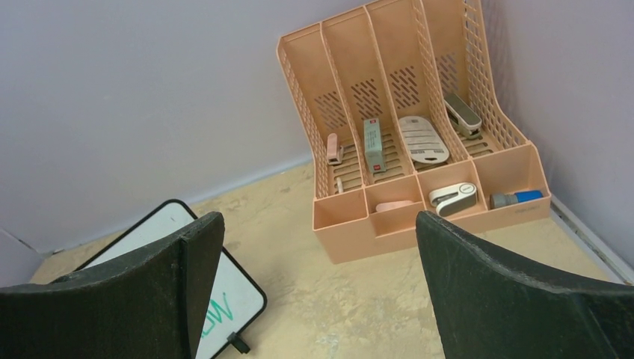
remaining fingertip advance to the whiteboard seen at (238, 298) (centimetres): 8.0
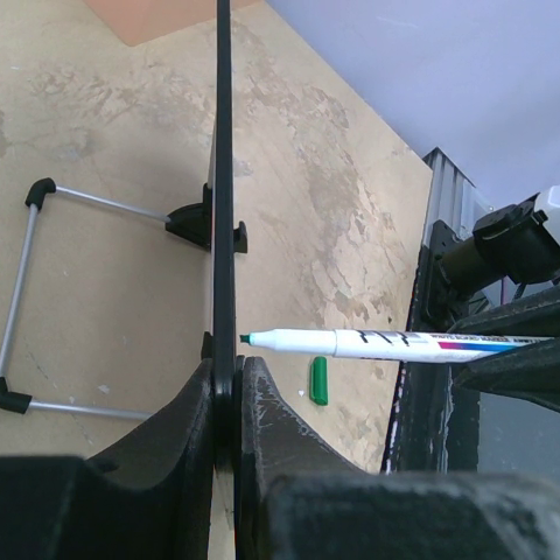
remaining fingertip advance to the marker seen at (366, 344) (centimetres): 1.8
